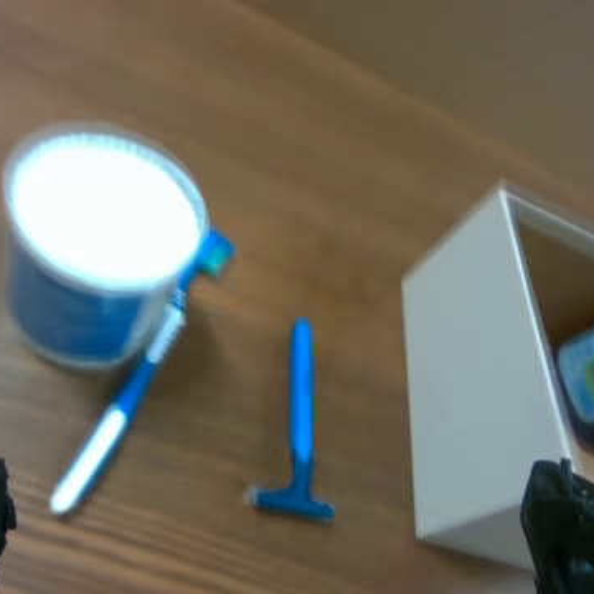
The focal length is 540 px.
forward distance from the jaw tips along the approach axis to the container located at (106, 208)	142 millimeters.
side shift to align with the container located at (106, 208)	Left 67 millimeters.
fingers-to-container located at (106, 208) vertical offset, gripper frame	Up 9 millimeters.
